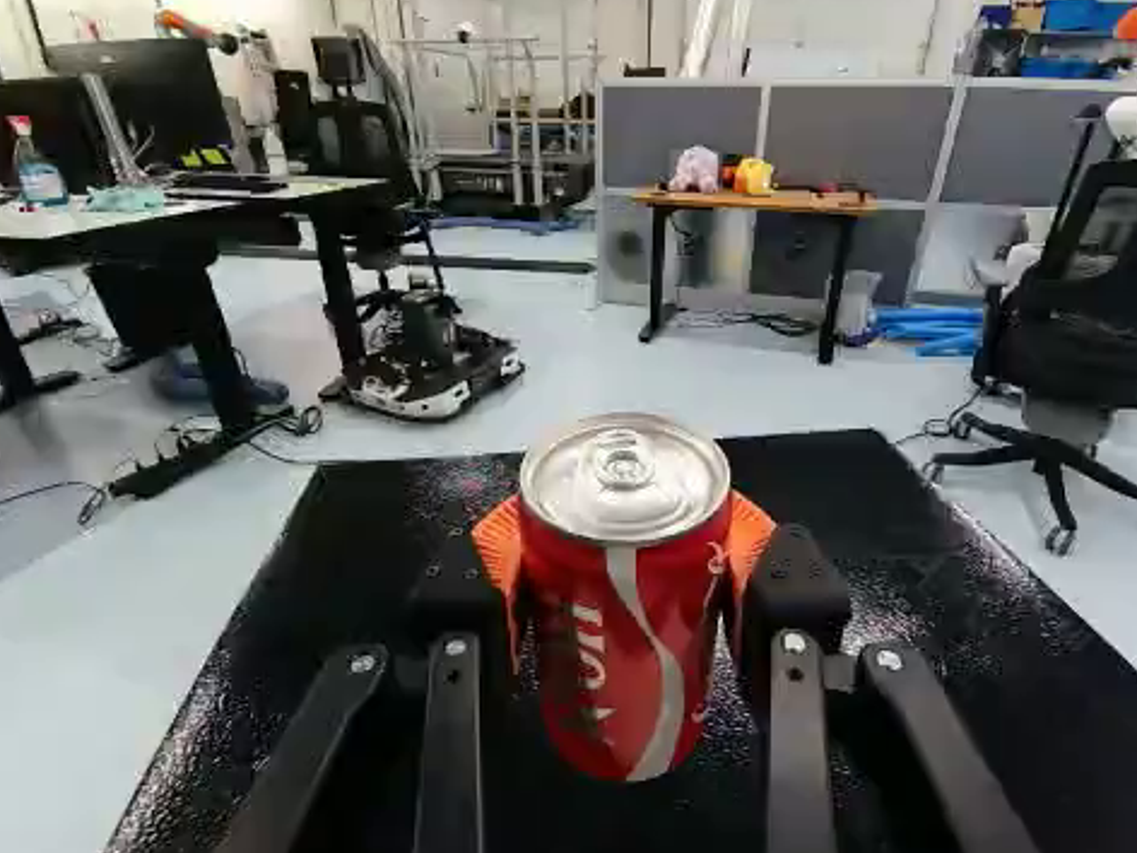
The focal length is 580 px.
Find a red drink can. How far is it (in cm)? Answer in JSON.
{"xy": [627, 492], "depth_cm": 15.0}
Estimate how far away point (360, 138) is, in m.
2.270
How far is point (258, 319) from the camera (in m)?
3.161
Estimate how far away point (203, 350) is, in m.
1.765
